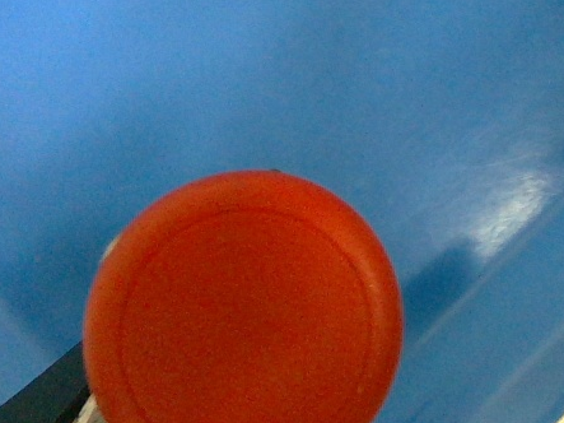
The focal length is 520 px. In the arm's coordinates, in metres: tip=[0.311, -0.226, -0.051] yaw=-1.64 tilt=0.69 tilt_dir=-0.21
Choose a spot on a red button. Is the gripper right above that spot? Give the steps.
Red button: at (242, 315)
Spot straight below the gripper: (377, 280)
Offset right in the picture ~ -0.026 m
Offset up in the picture ~ 0.001 m
Picture right, in the arm's axes = (cos(yaw), sin(yaw)) = (cos(-1.64), sin(-1.64)) = (-0.069, -0.998)
Picture up, in the arm's axes = (-sin(yaw), cos(yaw)) = (0.998, -0.069)
Move = offset right * picture right + offset up * picture up = -0.026 * (-0.069, -0.998) + 0.001 * (0.998, -0.069) = (0.003, 0.026) m
Goal = tip + move = (0.311, -0.226) + (0.003, 0.026) = (0.314, -0.200) m
Length of the move = sqrt(0.003**2 + 0.026**2) = 0.026 m
Lined up (within 0.02 m)? 0.026 >= 0.02, so no
